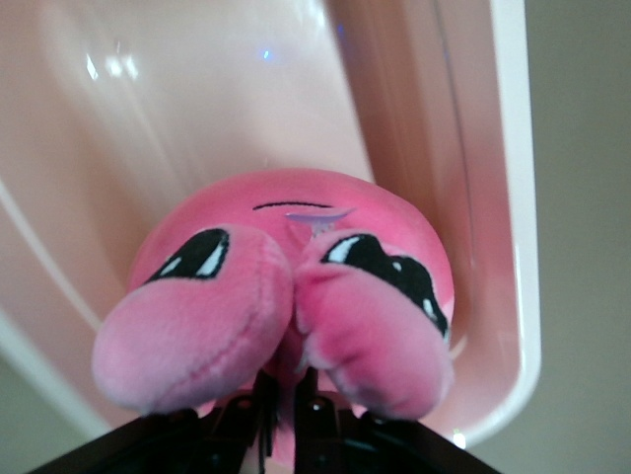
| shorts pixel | no shorts visible |
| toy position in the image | (287, 286) |
